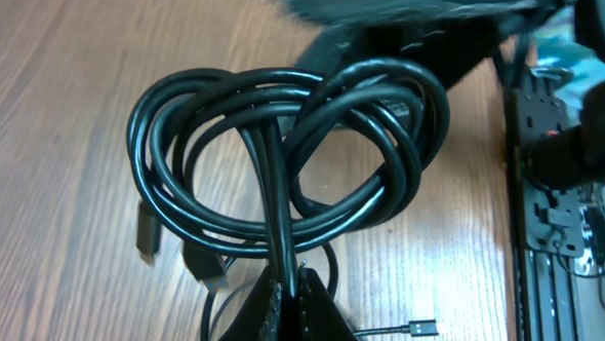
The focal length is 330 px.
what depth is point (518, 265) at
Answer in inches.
14.9 inches
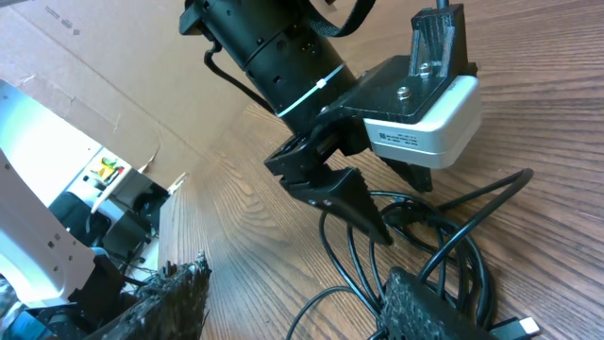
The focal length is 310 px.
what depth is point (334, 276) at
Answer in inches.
11.8 inches
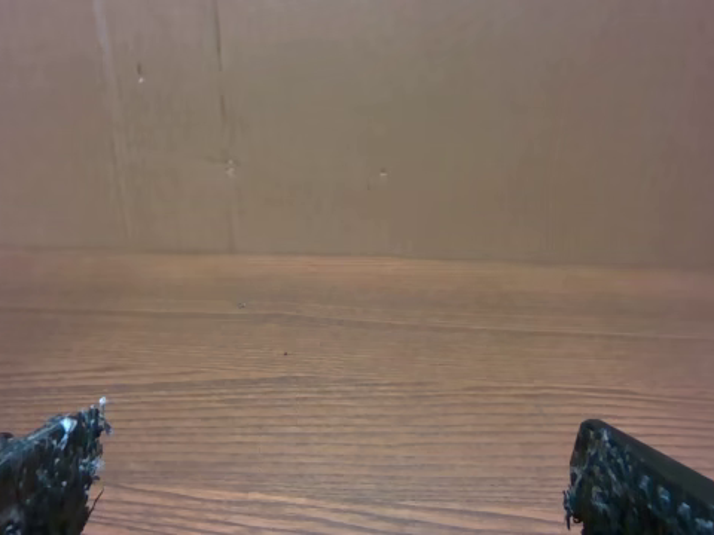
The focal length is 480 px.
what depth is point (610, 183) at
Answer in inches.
23.3 inches
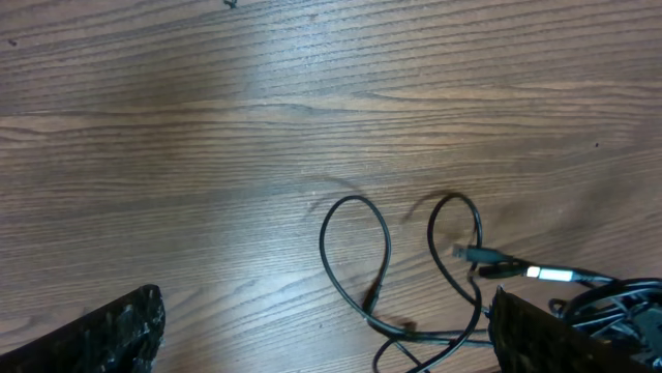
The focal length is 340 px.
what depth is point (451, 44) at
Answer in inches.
11.3 inches
